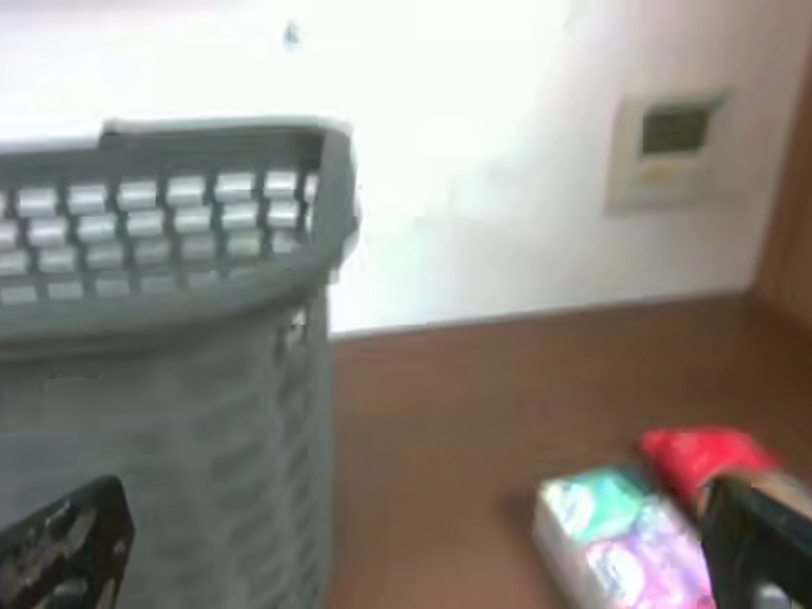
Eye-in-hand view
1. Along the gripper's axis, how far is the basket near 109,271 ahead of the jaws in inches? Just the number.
13.2
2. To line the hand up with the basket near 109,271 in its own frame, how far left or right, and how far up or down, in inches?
left: 10.0, down: 3.5
